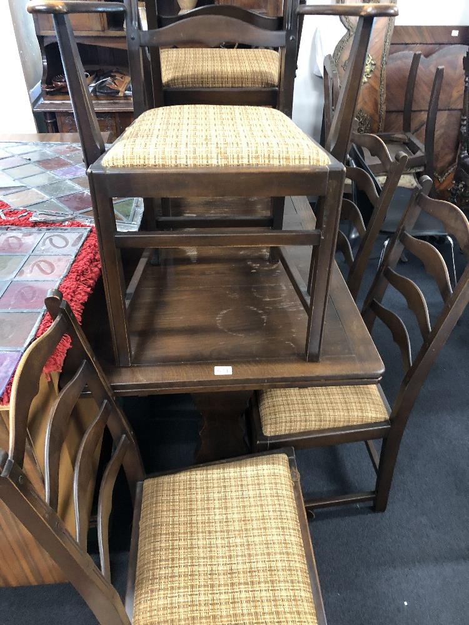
Q1. Any idea how wide the wooden dining table is?
Options: 0.69 meters | 0.07 meters | 0.14 meters | 0.32 meters
A1. 0.69 meters

Q2. real length of the chair leg at (323, 263)?
Options: 0.17 meters | 0.67 meters | 0.43 meters | 0.27 meters
A2. 0.43 meters

Q3. How long is the chair seat cushion at (214, 140), as best you can tell?
Options: 0.07 meters | 0.13 meters | 0.46 meters | 0.24 meters
A3. 0.46 meters

Q4. Quick one: depth of the chair seat cushion at (214, 140)?
Options: 2.02 meters | 0.59 meters | 1.34 meters | 0.89 meters
A4. 1.34 meters

Q5. How wide is the chair leg at (323, 263), so I know how far to open the claw?
Options: 0.02 meters | 0.05 meters
A5. 0.05 meters

